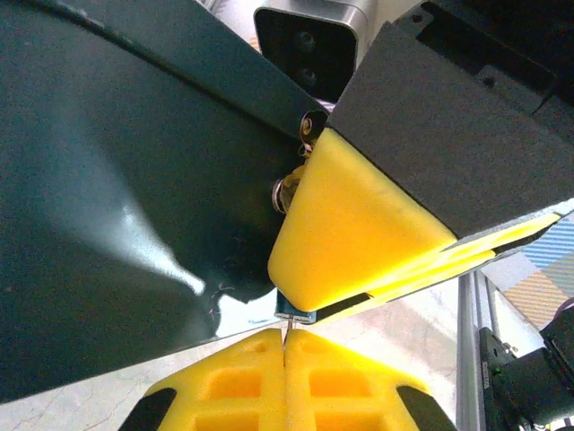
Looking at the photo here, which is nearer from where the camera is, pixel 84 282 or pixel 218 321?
pixel 84 282

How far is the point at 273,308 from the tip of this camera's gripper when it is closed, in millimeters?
12

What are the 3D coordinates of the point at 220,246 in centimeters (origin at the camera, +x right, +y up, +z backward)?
(-1.4, -0.7, -7.9)

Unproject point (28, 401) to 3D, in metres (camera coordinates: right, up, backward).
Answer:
(-0.102, -0.075, -0.141)

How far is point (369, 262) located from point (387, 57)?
43 mm

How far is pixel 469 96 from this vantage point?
6.8 cm

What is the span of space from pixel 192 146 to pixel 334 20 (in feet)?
0.272

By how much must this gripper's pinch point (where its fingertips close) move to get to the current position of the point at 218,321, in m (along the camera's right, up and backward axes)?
(-0.016, 0.010, 0.010)

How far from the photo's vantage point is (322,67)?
0.473 ft

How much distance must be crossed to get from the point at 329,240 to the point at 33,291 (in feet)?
0.170

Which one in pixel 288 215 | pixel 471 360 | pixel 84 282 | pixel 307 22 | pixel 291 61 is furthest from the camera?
pixel 471 360

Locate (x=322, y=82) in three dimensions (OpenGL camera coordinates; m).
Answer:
(0.017, 0.058, -0.151)

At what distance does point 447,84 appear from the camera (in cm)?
6.9

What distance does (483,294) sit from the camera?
1.918 feet

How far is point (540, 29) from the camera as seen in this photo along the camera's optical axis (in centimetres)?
7.6

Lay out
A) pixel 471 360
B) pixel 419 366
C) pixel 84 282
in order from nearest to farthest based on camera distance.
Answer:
pixel 84 282
pixel 419 366
pixel 471 360

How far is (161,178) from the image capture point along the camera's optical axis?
6.4 cm

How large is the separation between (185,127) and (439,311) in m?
0.446

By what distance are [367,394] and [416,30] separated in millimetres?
78

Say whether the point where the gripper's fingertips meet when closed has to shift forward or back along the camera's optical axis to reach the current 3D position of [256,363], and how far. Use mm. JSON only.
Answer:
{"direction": "back", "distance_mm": 20}

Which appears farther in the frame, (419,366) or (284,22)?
(419,366)

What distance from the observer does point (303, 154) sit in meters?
0.100

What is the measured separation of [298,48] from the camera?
139mm

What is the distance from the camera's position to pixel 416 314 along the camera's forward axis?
39.2 centimetres

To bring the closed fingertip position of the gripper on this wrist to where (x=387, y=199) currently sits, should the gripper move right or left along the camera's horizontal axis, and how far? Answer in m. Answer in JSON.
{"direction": "right", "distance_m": 0.020}

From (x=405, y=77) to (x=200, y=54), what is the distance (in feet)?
0.135
